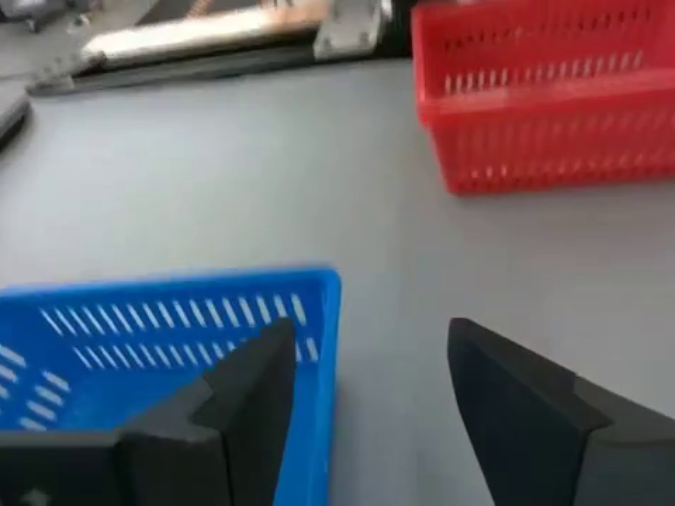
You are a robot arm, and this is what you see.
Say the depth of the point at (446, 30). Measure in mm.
282 millimetres
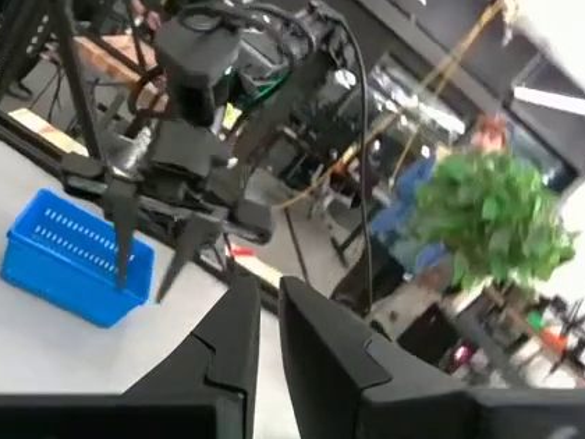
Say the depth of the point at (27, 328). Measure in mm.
401 millimetres
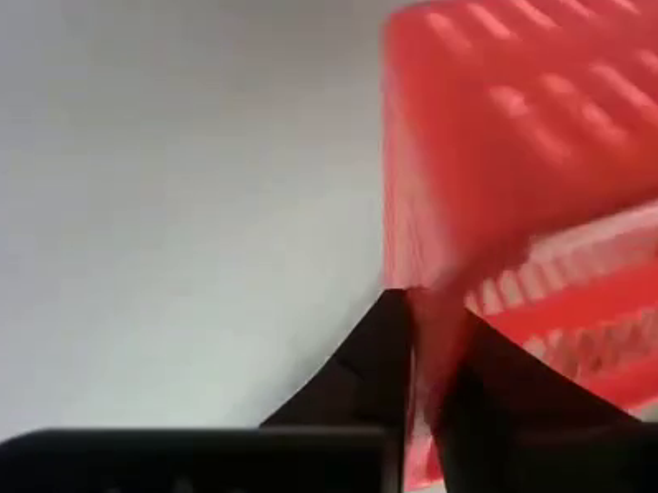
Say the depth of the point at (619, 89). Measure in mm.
68 millimetres
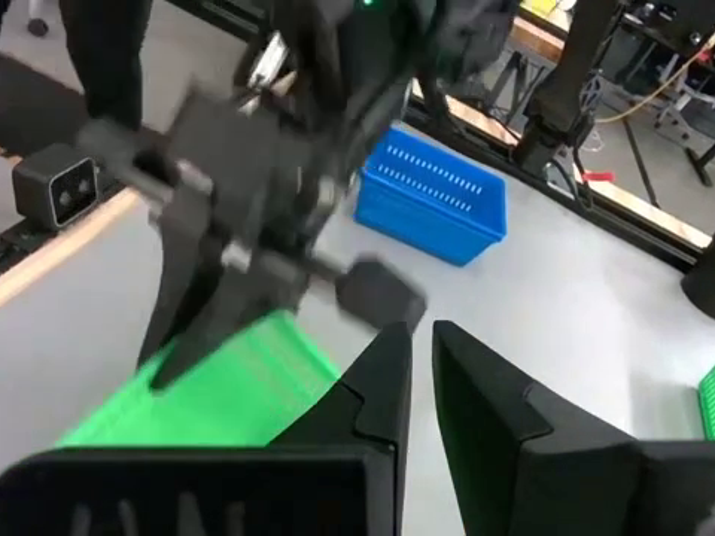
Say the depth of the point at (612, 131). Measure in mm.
3652 millimetres
